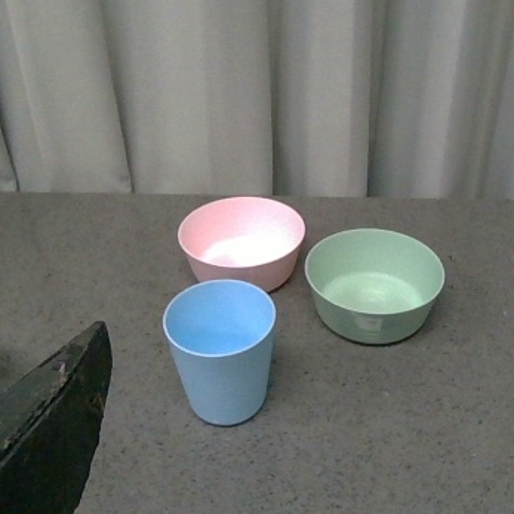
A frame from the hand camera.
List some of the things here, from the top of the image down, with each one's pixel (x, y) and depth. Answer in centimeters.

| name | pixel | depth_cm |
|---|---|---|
| pink bowl | [257, 240] | 61.2 |
| green bowl | [375, 286] | 55.0 |
| blue cup | [219, 334] | 44.6 |

